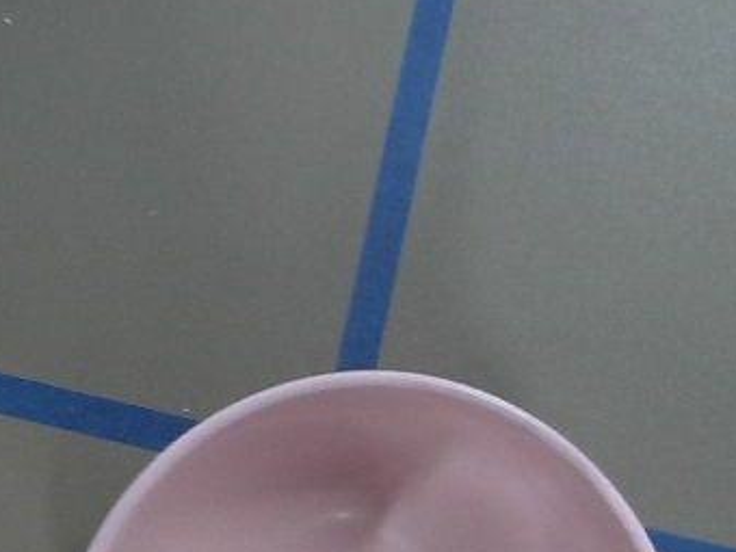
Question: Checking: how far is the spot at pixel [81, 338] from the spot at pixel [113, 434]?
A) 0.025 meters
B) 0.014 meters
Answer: A

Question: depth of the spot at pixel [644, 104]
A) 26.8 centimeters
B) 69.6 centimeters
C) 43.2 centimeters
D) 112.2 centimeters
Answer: A

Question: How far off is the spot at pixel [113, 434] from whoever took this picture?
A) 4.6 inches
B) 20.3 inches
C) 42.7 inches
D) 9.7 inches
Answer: D

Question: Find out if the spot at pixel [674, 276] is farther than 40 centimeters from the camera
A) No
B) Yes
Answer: A

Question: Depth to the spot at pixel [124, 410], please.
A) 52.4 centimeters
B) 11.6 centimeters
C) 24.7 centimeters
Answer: C

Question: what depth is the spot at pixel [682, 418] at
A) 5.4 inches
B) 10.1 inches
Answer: B

